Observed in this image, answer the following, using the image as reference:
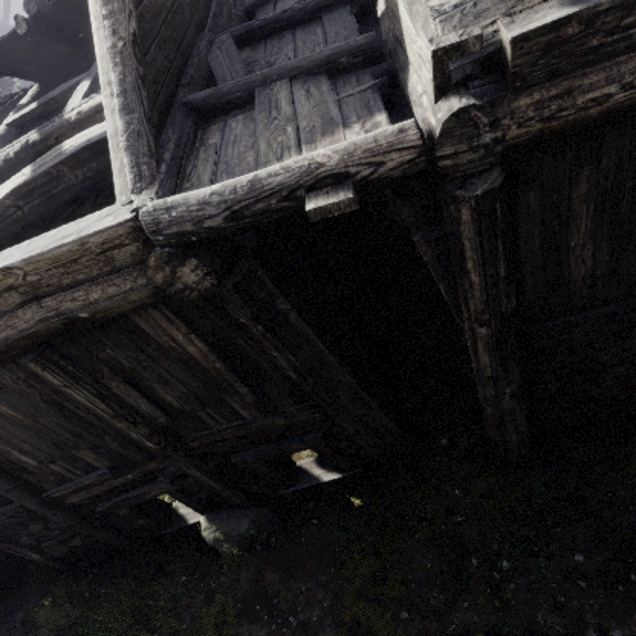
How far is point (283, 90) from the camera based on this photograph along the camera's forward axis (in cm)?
566

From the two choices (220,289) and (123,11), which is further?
(123,11)

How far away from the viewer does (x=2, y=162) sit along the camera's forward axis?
29.2 ft

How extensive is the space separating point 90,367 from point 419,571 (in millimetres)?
4805

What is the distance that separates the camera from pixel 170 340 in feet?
17.9

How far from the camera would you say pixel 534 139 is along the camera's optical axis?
4.00 metres

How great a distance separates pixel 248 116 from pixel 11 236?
13.3 feet

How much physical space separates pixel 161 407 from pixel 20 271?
215cm

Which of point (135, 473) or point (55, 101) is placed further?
point (55, 101)

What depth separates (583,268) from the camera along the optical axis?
15.9 feet

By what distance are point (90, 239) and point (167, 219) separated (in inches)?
30.2

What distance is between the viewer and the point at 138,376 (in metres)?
5.83

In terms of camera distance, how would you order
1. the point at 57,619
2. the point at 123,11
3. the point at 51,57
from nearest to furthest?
the point at 123,11 < the point at 57,619 < the point at 51,57

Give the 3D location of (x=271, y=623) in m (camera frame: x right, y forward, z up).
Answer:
(-0.65, 6.41, -4.26)

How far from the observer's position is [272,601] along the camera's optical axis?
6.62 meters

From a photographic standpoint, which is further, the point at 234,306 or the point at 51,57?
the point at 51,57

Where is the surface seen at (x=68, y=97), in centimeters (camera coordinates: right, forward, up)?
(-458, 1024, 401)

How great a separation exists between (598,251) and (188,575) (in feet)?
24.3

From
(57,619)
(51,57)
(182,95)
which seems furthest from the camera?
(51,57)

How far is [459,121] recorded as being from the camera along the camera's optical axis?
3920 millimetres

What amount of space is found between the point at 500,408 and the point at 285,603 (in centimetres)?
406

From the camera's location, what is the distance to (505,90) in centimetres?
389

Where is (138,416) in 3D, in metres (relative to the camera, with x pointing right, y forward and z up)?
(-2.21, 6.22, -1.27)
